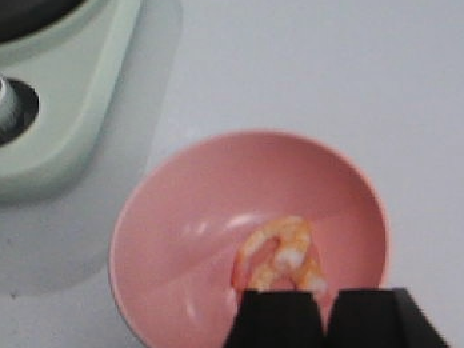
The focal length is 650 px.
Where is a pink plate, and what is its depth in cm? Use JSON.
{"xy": [186, 220], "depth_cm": 35.9}
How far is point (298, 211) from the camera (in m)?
0.376
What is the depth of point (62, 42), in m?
0.392
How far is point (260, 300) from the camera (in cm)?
10.7
